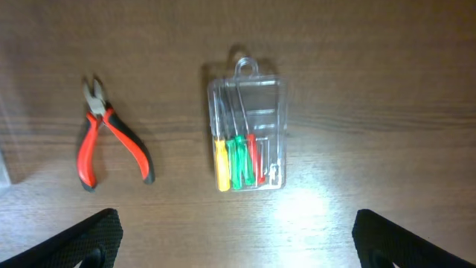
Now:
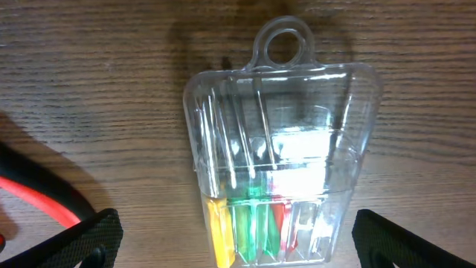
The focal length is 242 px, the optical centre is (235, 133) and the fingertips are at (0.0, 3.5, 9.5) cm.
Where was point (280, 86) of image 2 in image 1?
[248, 88]
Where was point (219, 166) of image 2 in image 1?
[221, 119]
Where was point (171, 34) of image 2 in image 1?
[201, 67]
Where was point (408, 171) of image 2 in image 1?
[320, 136]
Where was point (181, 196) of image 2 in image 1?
[200, 151]
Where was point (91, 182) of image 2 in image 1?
[154, 141]
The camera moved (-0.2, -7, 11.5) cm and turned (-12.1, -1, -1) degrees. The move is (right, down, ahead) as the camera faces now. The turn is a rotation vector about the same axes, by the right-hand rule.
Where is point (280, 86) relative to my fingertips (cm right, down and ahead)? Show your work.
In image 1: (248, 88)
Lens distortion: small
Without the rotation = (248, 88) rotated by (12.1, 1, 1) degrees = (255, 32)
Parallax in y = 32 - 86 = -54 px
Pixels from centre = 32 - 133 = -101 px
Depth = (focal length * move down - pixels from centre * move ahead) / parallax = (242 * (-7) - (-101) * 11.5) / (-54) = (-1694 - (-1161.5)) / (-54) = -532.5 / (-54) = 9.9 cm
Right of the camera = (x - centre x) * depth / focal length = (280 - 235) * 9.9 / 242 = 1.8 cm
Down from the camera = (y - centre y) * depth / focal length = (86 - 133) * 9.9 / 242 = -1.9 cm
From the fingertips = (right, down, depth) - fingertips = (1.8, -1.9, 9.9) - (0.0, 3.5, 9.5) = (1.8, -5.4, 0.4) cm
Between the fingers? no
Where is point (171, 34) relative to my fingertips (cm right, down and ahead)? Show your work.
In image 1: (201, 67)
Lens distortion: small
Without the rotation = (201, 67) rotated by (12.1, 1, 1) degrees = (204, 7)
Parallax in x = 204 - 171 = 33 px
Pixels from centre = 204 - 235 = -31 px
Depth = (focal length * move right - pixels from centre * move ahead) / parallax = (242 * (-0.2) - (-31) * 11.5) / 33 = (-48.4 - (-356.5)) / 33 = 308.1 / 33 = 9.3 cm
Right of the camera = (x - centre x) * depth / focal length = (171 - 235) * 9.3 / 242 = -2.5 cm
Down from the camera = (y - centre y) * depth / focal length = (34 - 133) * 9.3 / 242 = -3.8 cm
From the fingertips = (right, down, depth) - fingertips = (-2.5, -3.8, 9.3) - (0.0, 3.5, 9.5) = (-2.5, -7.3, -0.2) cm
Between the fingers? no
